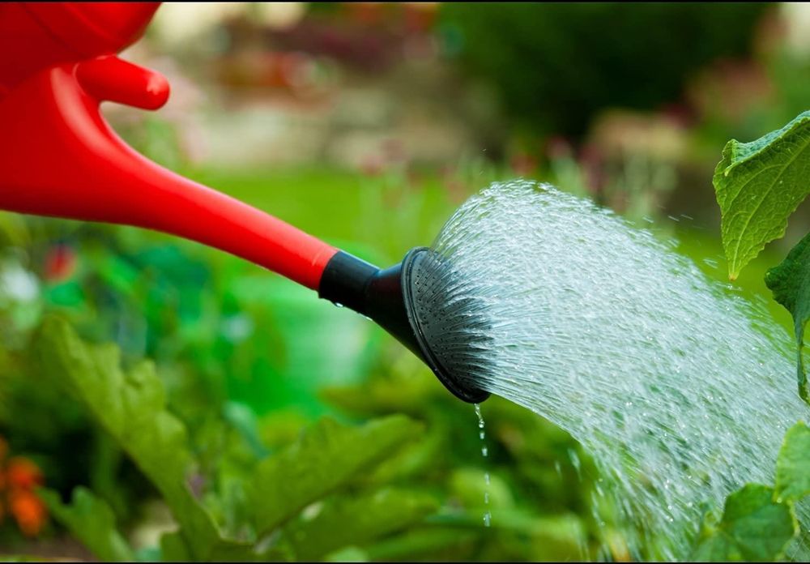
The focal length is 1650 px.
Q1. What's the span of the perforated nozzle at (401, 310) along its longest direction?
[A] 30 mm
[B] 110 mm
[C] 46 mm
[D] 71 mm
A1. [B]

Q2. Is the perforated nozzle at (401, 310) nearer to the camera than the large green leaf at (321, 465), or the other way round?
[A] the perforated nozzle
[B] the large green leaf
A2. [A]

